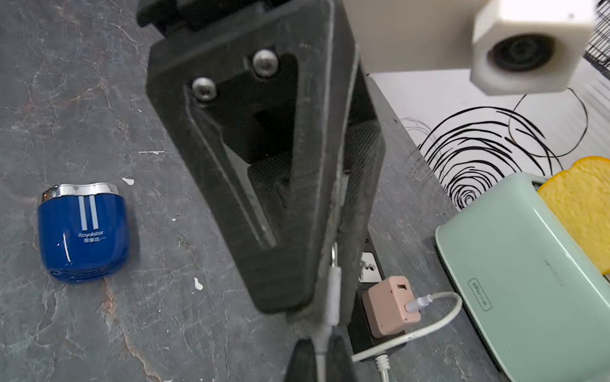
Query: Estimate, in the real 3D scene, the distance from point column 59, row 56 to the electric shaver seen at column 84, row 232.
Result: Around 23.7 cm.
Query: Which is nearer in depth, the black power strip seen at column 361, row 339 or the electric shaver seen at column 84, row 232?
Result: The electric shaver.
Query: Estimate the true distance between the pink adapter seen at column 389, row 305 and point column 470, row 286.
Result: Around 19.9 cm.
